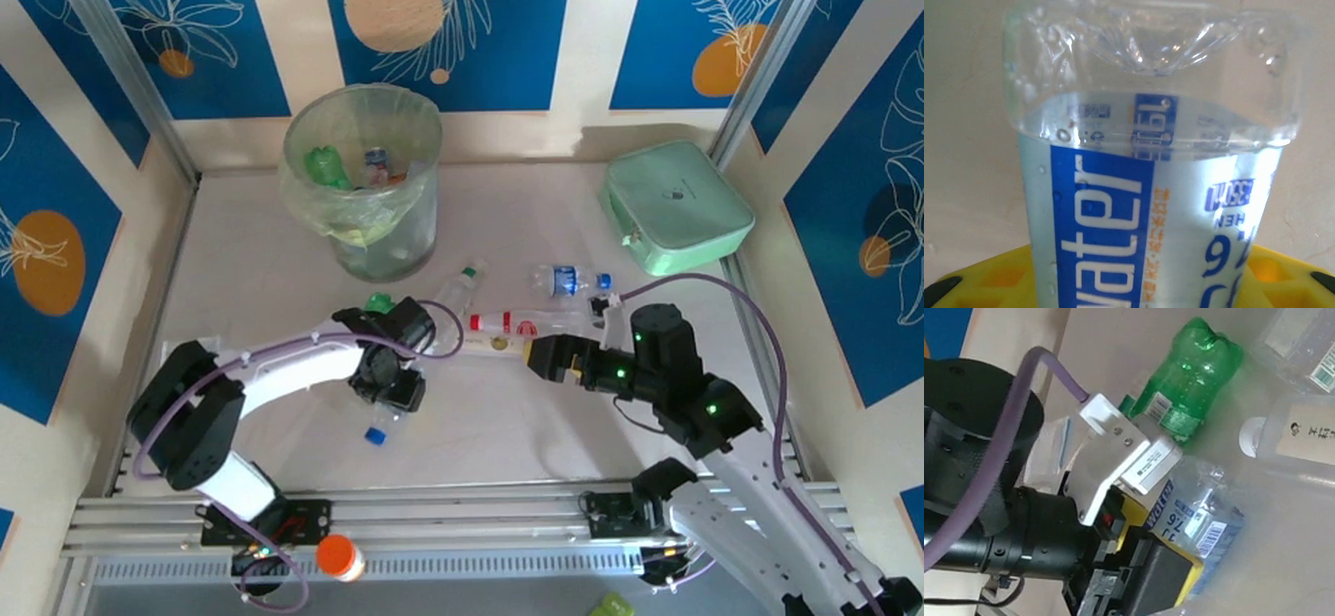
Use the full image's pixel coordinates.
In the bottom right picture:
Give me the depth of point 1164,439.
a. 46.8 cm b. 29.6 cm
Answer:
b.
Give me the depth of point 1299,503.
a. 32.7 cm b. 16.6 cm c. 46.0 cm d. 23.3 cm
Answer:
a.
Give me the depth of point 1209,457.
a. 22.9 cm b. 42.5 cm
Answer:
b.
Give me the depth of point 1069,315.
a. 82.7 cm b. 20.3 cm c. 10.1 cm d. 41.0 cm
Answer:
a.
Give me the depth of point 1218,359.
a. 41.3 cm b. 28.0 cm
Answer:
a.
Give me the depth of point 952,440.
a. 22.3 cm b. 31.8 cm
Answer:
a.
